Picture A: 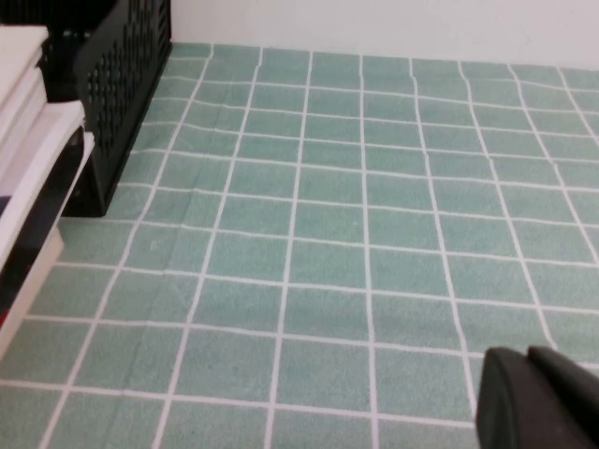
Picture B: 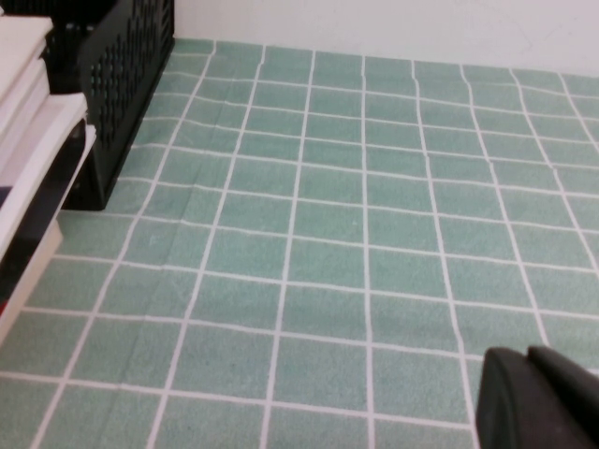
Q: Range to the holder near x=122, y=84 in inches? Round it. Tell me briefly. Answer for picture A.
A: Its depth is about 15 inches.
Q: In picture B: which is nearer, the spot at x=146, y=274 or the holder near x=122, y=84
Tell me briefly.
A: The spot at x=146, y=274 is closer to the camera.
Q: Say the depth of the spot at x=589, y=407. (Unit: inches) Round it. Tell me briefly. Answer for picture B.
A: Its depth is about 3 inches.
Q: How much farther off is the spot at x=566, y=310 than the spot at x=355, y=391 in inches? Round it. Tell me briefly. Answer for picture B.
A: About 2 inches.
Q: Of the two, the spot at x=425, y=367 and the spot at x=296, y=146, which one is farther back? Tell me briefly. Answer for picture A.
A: Looks like the spot at x=296, y=146.
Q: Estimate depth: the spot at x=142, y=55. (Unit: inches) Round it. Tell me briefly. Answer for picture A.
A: Estimated at 16 inches.
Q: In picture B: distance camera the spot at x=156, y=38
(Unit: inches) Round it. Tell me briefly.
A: Maybe 17 inches.
